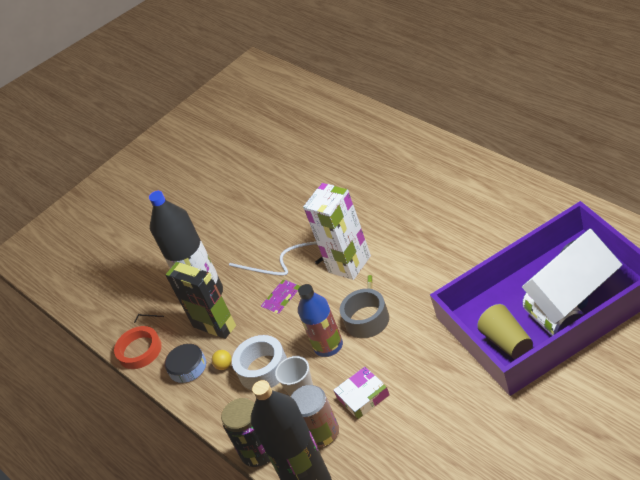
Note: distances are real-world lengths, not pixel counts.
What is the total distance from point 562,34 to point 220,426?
2519 mm

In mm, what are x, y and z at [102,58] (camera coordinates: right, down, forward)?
(-940, -784, 5081)

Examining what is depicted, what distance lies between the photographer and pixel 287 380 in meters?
2.373

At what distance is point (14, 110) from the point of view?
16.347ft

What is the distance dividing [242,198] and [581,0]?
2.144m

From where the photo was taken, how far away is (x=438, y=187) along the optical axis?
270.2 centimetres

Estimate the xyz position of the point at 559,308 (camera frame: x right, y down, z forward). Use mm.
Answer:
(451, 129, 2213)

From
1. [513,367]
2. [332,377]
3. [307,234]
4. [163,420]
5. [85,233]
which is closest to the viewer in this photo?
[513,367]

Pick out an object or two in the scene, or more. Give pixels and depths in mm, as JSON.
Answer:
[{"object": "cup", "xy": [293, 374], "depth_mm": 2378}, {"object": "can", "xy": [317, 414], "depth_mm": 2213}]

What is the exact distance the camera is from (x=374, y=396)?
229.9 cm

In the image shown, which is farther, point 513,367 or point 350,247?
point 350,247

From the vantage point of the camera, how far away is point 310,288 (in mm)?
2337

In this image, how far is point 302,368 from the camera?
236.5 centimetres

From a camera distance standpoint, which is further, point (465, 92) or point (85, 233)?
point (465, 92)

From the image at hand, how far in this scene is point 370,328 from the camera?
2425 millimetres

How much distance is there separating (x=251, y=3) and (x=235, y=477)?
7.923 feet

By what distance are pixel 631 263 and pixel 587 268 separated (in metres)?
0.156

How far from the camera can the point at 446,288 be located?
2380 mm
